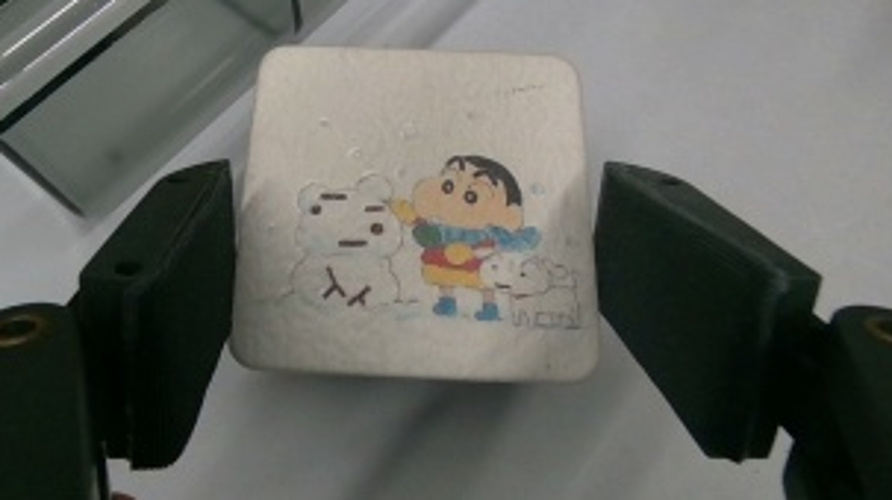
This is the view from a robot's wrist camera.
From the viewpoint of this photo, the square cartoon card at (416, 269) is 9.1 centimeters away.
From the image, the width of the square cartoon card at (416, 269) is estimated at 5.2 centimeters.
